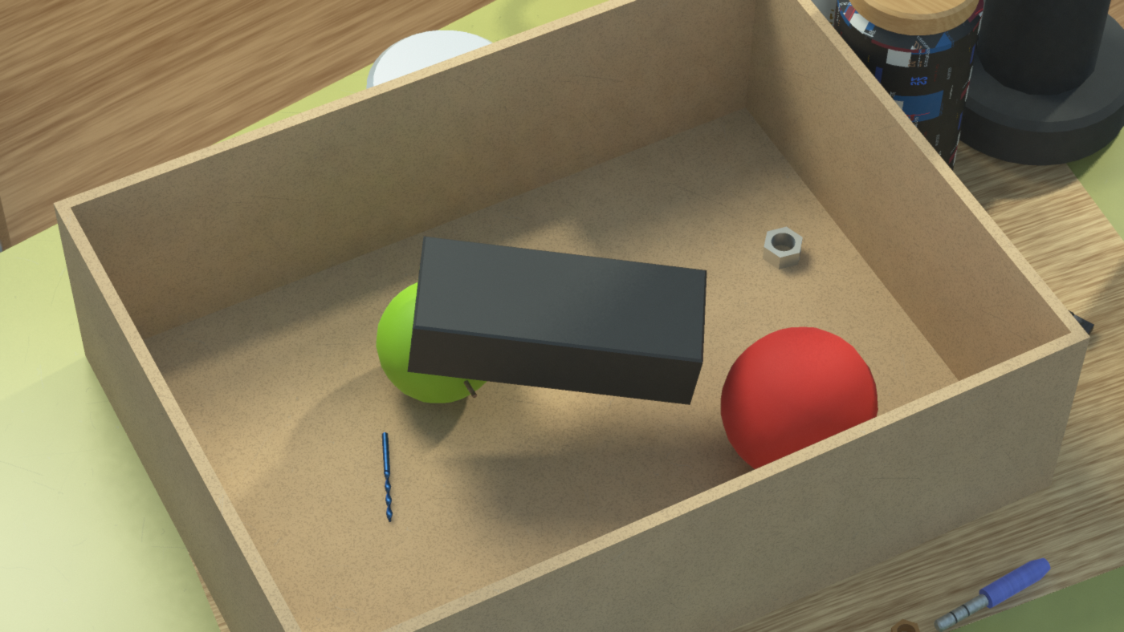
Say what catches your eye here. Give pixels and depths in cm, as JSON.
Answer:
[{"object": "block", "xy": [558, 321], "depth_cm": 127.0}]

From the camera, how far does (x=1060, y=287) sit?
1.417 m

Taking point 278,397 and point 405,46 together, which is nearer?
point 278,397

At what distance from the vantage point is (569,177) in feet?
4.785

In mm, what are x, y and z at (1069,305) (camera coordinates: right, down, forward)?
(269, -5, 1409)

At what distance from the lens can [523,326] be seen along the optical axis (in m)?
1.266

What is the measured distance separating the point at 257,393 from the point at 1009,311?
1.257 ft

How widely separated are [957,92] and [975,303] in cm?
12.5

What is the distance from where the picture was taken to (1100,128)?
1.457 m

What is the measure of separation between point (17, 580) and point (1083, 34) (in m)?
0.628

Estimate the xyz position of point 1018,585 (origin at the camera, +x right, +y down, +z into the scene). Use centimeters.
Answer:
(22.1, 13.1, 128.7)

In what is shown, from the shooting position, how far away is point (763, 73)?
1453 mm

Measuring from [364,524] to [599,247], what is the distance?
0.708ft

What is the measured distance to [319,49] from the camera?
2.642 metres

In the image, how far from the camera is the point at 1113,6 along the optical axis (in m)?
2.692

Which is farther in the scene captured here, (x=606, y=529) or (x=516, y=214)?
(x=516, y=214)

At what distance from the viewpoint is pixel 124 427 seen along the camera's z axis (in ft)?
4.425
